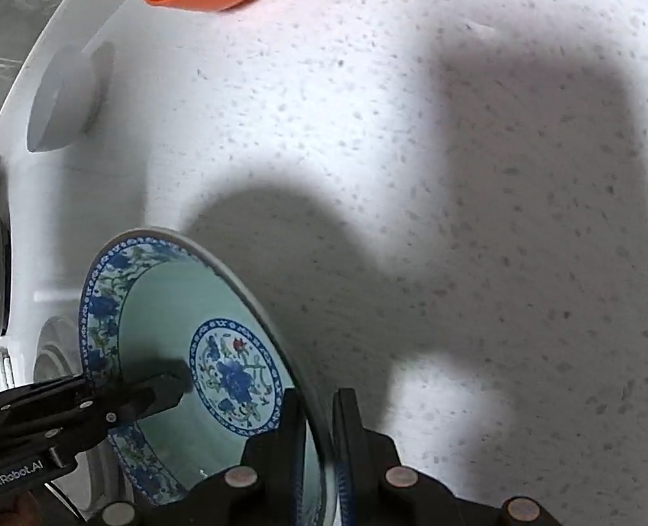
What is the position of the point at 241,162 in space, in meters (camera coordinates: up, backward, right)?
(0.049, -0.187, -0.040)

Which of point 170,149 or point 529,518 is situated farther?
point 170,149

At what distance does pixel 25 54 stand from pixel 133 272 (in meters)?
0.394

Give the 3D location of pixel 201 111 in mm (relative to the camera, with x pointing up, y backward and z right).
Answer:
(87, -208, -69)

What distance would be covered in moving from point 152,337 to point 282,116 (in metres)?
0.121

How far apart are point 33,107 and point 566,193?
0.418m

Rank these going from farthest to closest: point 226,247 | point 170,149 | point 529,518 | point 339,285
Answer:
point 170,149, point 226,247, point 339,285, point 529,518

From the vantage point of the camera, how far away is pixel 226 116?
195mm

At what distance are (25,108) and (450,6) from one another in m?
0.542

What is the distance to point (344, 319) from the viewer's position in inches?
5.90

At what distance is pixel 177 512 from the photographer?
0.061m

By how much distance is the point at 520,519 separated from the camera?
0.059 metres

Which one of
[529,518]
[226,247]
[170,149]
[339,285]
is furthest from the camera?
[170,149]

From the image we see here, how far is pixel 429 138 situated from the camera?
136 millimetres

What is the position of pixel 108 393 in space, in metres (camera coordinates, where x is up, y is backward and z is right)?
(-0.058, -0.156, -0.099)

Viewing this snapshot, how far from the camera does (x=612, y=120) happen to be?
98mm

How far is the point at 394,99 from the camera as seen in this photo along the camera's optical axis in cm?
14.4

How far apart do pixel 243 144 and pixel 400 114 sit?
82 mm

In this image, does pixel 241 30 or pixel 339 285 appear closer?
pixel 339 285

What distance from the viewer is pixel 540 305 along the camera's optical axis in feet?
0.363

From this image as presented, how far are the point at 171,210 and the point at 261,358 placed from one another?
0.373ft

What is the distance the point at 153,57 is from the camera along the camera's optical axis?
24.5cm
